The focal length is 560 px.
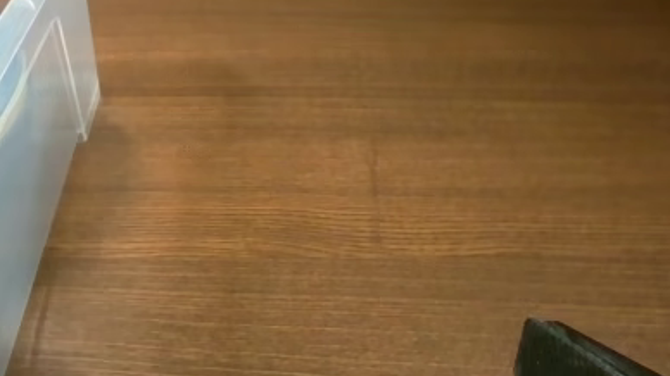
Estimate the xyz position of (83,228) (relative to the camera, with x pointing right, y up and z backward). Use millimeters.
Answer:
(-146, -24, -313)

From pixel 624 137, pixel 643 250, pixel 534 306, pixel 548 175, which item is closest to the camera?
pixel 534 306

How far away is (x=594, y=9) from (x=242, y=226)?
1.332 ft

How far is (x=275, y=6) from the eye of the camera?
51.7 centimetres

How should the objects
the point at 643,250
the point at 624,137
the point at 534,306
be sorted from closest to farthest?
the point at 534,306
the point at 643,250
the point at 624,137

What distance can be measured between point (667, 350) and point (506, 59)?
0.254 metres

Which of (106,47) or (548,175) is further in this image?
(106,47)

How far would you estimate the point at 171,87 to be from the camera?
417 millimetres

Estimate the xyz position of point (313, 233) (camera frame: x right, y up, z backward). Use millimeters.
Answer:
(-13, -25, -323)

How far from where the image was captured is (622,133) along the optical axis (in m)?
0.402

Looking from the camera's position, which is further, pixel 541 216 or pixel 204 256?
pixel 541 216

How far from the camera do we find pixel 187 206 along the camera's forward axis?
1.083 ft

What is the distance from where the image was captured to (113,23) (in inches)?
19.08

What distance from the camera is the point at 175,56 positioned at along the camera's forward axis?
44.8cm

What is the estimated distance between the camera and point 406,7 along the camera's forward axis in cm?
52.3

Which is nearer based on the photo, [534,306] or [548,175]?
[534,306]

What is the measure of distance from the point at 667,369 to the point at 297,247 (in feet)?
0.589

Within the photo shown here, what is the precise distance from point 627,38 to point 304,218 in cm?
34.4

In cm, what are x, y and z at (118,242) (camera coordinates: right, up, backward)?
(-12.2, -3.1, -30.7)

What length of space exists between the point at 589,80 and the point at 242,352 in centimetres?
33.8

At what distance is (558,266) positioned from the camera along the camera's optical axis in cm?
31.8

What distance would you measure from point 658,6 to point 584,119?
219 millimetres

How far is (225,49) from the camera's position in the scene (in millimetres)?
460
